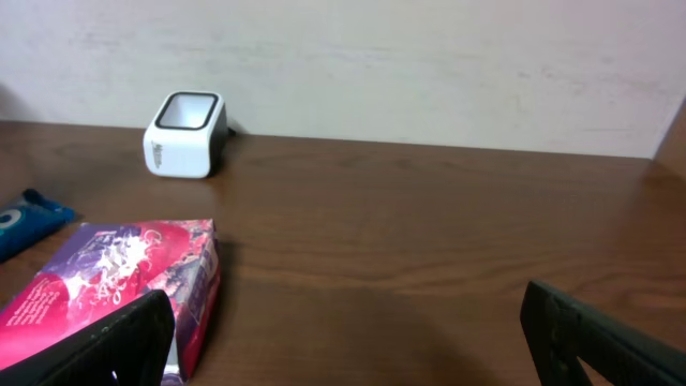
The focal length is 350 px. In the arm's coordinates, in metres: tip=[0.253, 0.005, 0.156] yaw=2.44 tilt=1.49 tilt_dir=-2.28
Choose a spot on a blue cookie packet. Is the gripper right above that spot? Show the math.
Blue cookie packet: pixel (34, 216)
Going straight down, the gripper lands: below the picture
Error right in the picture ≈ -0.305 m
Error up in the picture ≈ 0.225 m
Picture right, in the arm's axes = (cos(yaw), sin(yaw)) = (cos(2.44), sin(2.44)) = (-0.764, 0.645)
Picture up, in the arm's axes = (-sin(yaw), cos(yaw)) = (-0.645, -0.764)
Move = error right * picture right + error up * picture up = -0.305 * (-0.764, 0.645) + 0.225 * (-0.645, -0.764) = (0.088, -0.369) m
New position = tip + move = (0.253, 0.005) + (0.088, -0.369) = (0.341, -0.364) m
Length of the move = sqrt(0.088^2 + (-0.369)^2) = 0.379 m
Lined up (within 0.02 m)? 0.379 >= 0.02, so no
